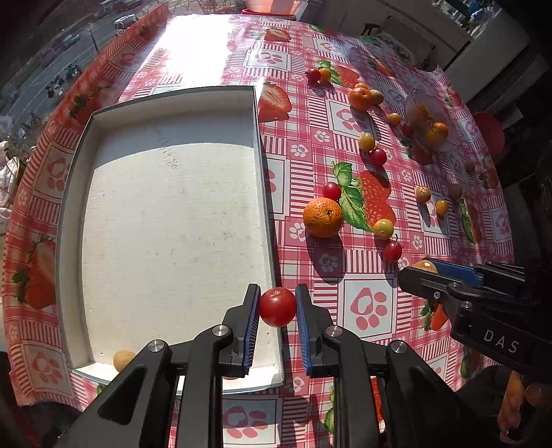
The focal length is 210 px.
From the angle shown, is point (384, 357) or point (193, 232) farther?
point (193, 232)

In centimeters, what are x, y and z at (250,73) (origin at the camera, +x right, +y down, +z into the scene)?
(-4.1, -23.8, 24.4)

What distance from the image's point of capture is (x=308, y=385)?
0.17 metres

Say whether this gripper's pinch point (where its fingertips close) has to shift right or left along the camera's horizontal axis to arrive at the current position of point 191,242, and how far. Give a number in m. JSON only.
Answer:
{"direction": "left", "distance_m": 0.076}

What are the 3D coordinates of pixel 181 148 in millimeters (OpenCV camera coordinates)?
(-101, -91, 193)

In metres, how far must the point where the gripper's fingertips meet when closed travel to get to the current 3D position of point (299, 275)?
0.06

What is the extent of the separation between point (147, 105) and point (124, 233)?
14.6cm

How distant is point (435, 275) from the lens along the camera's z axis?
0.388ft

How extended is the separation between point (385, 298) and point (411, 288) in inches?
2.83

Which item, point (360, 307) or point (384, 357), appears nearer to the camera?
point (384, 357)

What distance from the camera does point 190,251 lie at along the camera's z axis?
0.17 meters

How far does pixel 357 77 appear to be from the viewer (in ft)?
0.95

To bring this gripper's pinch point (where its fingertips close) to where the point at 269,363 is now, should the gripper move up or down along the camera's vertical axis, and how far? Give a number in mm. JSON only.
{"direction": "down", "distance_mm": 80}

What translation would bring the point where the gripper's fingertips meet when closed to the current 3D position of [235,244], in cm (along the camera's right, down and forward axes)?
(-3.7, -2.7, 5.3)

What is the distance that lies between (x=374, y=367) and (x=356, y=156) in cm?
23.6

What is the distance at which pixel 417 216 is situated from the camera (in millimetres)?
234

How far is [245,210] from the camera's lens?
7.56 inches

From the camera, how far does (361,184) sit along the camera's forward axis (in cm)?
22.7

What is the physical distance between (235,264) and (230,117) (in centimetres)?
16.4

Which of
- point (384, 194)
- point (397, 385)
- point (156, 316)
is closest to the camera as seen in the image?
point (397, 385)

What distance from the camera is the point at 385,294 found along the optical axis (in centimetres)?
20.3

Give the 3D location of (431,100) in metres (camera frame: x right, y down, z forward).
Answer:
(0.292, -0.257, 0.264)

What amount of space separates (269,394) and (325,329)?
141 mm

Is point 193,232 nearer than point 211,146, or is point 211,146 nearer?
point 193,232

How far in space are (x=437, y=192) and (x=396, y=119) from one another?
0.13 m

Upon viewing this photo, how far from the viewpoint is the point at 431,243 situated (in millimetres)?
231

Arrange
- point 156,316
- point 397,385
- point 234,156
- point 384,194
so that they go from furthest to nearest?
point 384,194 → point 234,156 → point 156,316 → point 397,385
